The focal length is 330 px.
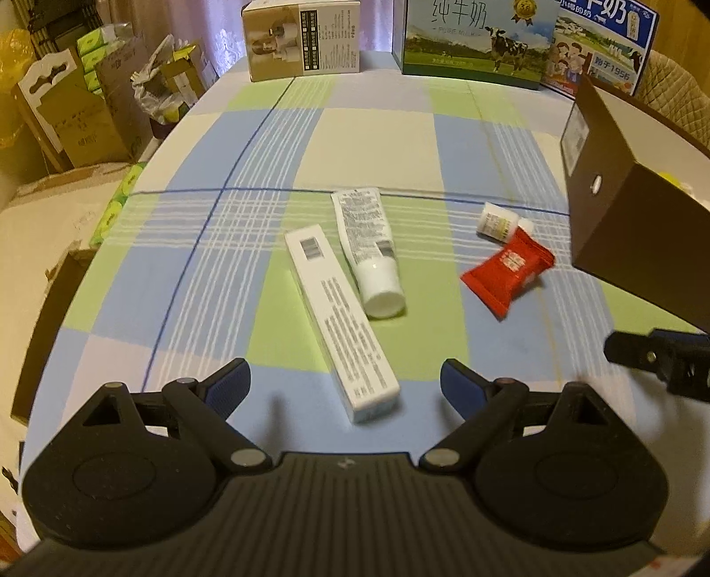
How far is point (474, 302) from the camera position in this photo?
23.4 centimetres

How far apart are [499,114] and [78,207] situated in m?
1.091

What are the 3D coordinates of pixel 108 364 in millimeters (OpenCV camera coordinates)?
(-186, 63, 204)

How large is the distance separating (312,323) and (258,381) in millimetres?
53

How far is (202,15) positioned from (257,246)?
152.1 cm

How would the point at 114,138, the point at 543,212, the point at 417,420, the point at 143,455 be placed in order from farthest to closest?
the point at 114,138
the point at 543,212
the point at 417,420
the point at 143,455

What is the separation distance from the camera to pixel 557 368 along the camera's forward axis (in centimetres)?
20.0

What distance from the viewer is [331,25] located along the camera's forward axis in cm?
39.8

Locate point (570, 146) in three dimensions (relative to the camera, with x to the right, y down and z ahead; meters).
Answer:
(0.276, -0.169, 0.315)

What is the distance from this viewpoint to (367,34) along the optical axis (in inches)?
45.19

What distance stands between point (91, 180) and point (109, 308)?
0.932 metres

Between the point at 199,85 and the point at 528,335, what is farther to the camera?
the point at 199,85

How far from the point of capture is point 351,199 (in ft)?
0.956

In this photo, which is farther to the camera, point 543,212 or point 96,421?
point 543,212

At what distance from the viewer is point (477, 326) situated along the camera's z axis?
223mm

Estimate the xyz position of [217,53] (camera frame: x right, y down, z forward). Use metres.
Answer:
(-0.608, -1.082, 1.201)

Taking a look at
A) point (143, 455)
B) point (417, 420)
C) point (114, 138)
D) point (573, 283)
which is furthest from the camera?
point (114, 138)

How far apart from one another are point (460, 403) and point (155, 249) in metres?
0.278

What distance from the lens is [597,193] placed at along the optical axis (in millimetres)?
216

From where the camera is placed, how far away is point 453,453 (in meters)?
0.061

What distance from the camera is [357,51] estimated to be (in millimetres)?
442

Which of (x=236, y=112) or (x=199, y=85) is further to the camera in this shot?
(x=199, y=85)

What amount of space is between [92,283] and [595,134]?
50.5cm
